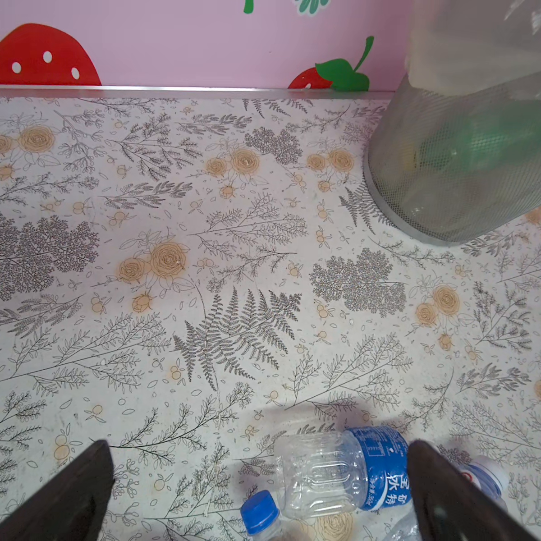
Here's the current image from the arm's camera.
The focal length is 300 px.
the bottle located at 342,472 relative to gripper (cm; use signs: + is left and up and forward): -6.6, -16.3, 9.8
claw tip to the white cap distance (cm): 32.8
